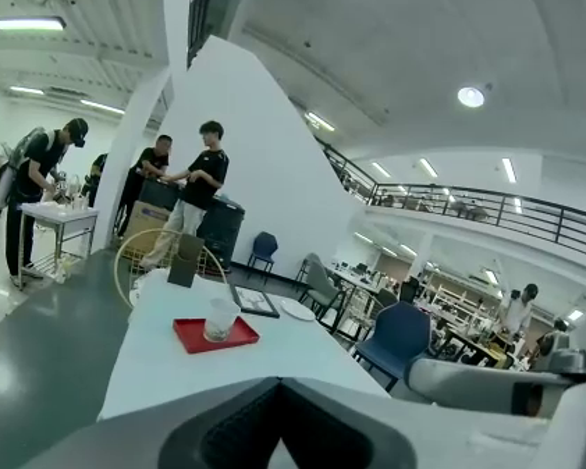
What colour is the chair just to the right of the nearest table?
Dark blue.
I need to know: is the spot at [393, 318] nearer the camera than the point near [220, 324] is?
No
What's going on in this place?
It looks like a large, bright indoor workspace with white walls and an upper level behind a railing. A gripper is over a pale table with a few items on it, while several people stand around in the background. Chairs and cluttered tables fill the right side.
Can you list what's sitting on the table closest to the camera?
A tray, a clear cup, a white plate, a dark-framed flat item and a dark upright object.
